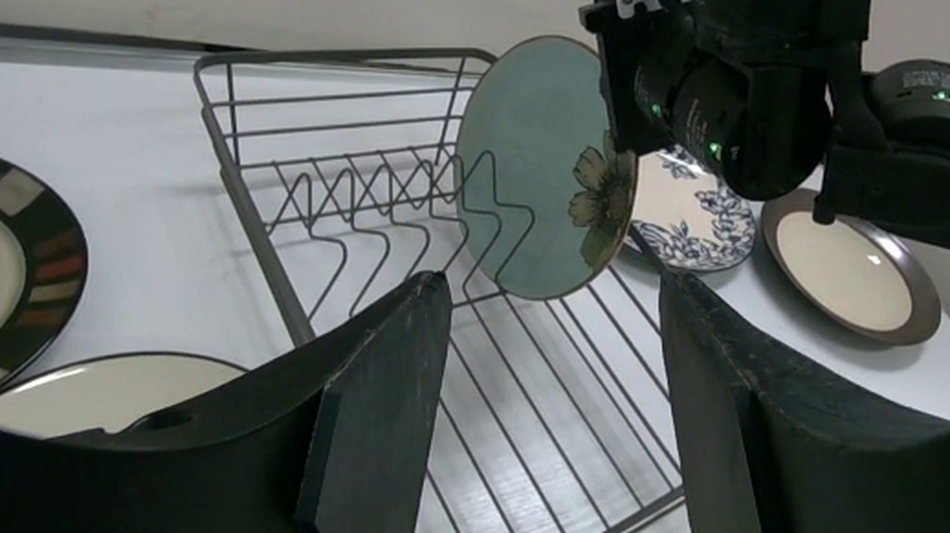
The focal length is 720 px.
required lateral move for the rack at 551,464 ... left
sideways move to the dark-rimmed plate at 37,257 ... left 32.9 cm
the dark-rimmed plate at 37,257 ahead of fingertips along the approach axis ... 17.1 cm
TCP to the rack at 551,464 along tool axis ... 8.8 cm
